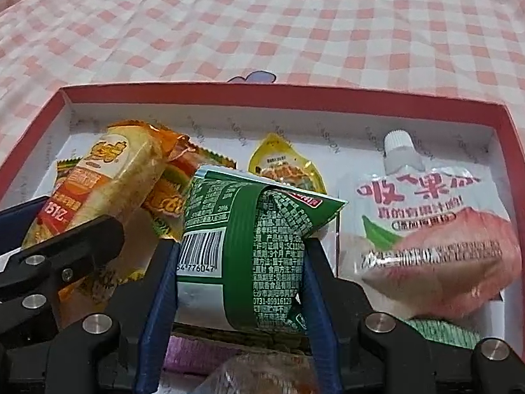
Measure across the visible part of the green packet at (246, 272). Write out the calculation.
Real size ~ 4.7 cm
Opposite edges: (230, 333), (271, 180)
Size in the image = sqrt((271 - 230)**2 + (333 - 180)**2) = 158 px
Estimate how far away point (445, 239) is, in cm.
12.7
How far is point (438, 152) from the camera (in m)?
0.191
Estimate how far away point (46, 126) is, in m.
0.242
